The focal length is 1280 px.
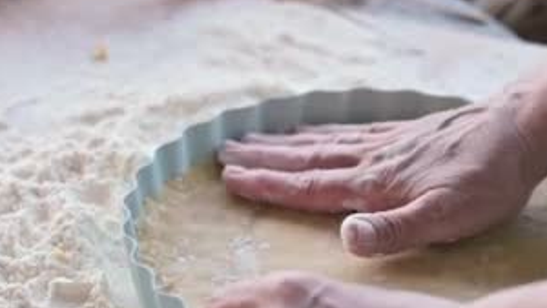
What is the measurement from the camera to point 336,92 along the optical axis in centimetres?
112

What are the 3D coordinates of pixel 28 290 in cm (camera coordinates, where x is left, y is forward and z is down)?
(18, 95, 10)

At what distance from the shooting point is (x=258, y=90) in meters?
1.23

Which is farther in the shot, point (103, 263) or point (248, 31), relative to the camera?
point (248, 31)

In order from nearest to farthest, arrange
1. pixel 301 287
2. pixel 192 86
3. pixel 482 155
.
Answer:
pixel 301 287
pixel 482 155
pixel 192 86

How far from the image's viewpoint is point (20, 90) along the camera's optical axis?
1207 mm

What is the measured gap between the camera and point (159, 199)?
3.33 feet

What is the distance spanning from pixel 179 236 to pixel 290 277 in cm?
26

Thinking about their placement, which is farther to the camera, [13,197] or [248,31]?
[248,31]

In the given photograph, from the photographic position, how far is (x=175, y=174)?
1051mm

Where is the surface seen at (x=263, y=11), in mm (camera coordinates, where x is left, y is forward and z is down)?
(11, 1369, -152)

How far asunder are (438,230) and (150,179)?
0.77 ft

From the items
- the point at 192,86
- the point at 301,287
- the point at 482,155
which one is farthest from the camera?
the point at 192,86

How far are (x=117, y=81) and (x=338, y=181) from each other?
32cm

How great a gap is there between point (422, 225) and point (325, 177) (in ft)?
0.36

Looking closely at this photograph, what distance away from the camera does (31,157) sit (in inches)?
43.4

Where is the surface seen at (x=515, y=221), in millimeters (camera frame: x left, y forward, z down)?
(-189, 992, 53)

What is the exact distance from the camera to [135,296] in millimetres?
953

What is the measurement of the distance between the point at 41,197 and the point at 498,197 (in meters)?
0.37

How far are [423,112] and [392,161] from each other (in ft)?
0.41

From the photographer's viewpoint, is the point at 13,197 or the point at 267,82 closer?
the point at 13,197

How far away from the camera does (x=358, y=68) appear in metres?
1.28

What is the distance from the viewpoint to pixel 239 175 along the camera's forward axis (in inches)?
40.5
